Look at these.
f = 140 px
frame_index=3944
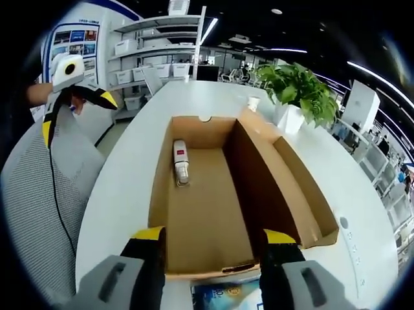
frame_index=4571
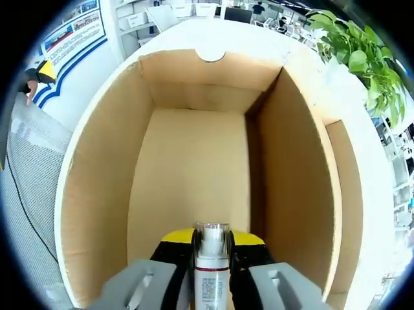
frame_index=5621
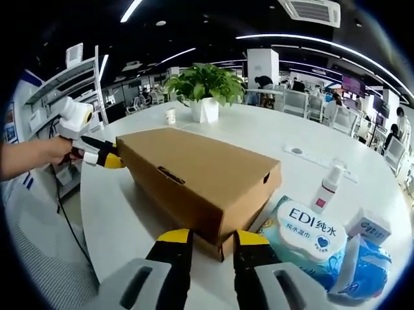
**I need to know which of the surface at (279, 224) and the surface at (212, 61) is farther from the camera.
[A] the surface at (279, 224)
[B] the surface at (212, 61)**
[B]

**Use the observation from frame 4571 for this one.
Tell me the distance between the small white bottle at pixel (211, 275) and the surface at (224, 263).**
0.014m

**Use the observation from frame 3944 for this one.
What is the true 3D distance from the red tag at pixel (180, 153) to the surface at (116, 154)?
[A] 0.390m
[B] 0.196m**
[B]

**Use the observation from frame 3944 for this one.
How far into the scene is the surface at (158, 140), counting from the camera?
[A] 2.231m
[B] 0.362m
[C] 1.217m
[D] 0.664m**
[B]

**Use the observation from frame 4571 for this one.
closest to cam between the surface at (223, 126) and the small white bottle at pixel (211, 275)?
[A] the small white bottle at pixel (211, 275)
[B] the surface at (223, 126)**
[A]

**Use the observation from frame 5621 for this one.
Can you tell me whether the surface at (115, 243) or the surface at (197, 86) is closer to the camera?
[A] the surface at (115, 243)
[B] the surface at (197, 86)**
[A]

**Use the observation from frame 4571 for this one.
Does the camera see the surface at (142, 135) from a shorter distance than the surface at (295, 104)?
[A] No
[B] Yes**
[A]

